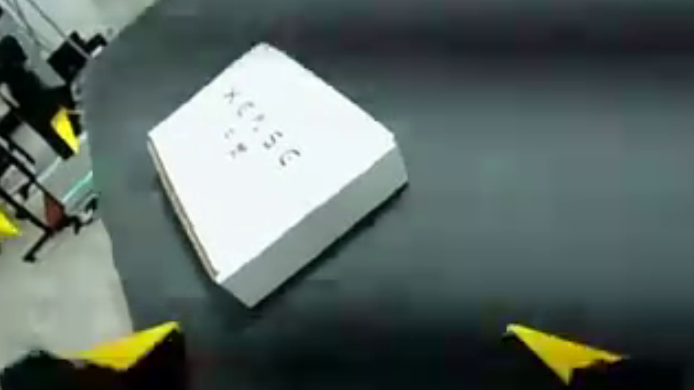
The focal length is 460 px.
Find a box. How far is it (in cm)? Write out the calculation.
Position in the image: (272, 170)
Endpoints: (186, 233), (349, 99)
Span in the image = sqrt((349 - 186)^2 + (233 - 99)^2) = 211 px
True span: about 15.2 cm
Distance from the camera = focal length * true span / span in the image = 460 * 15.2 / 211 = 33.1 cm
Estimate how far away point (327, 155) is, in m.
0.307
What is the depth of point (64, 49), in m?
1.794
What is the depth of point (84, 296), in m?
1.467
